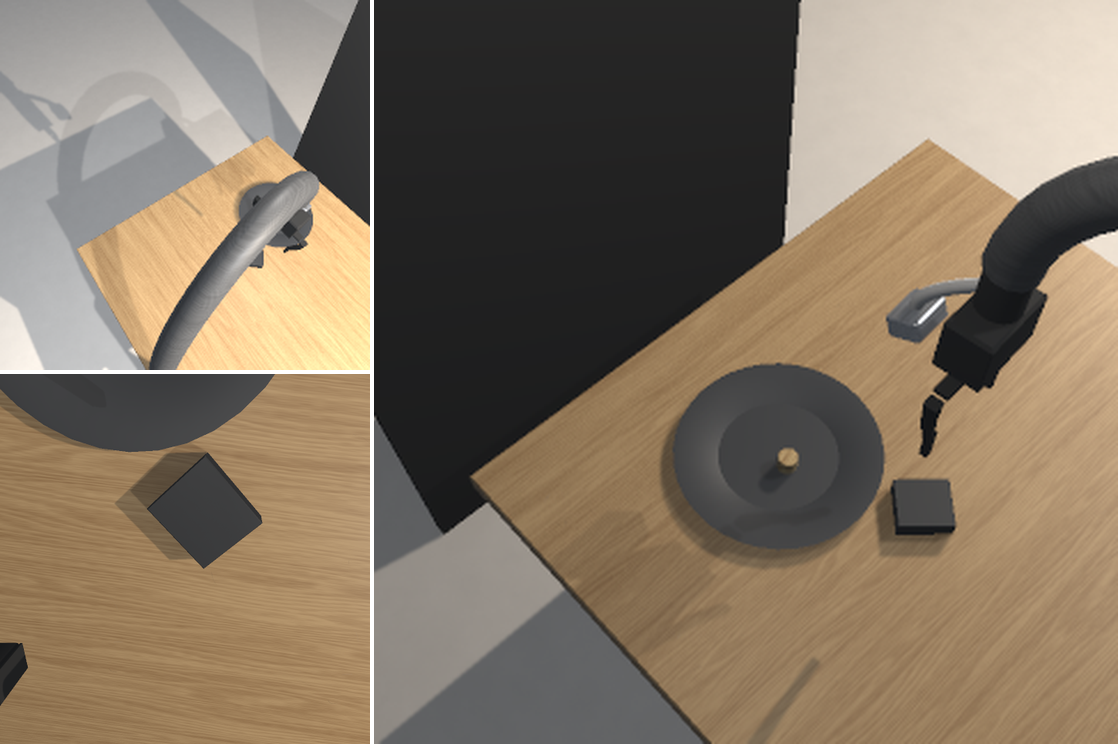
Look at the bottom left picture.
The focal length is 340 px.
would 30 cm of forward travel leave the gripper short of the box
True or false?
false

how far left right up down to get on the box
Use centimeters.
right: 0.1 cm, up: 0.6 cm

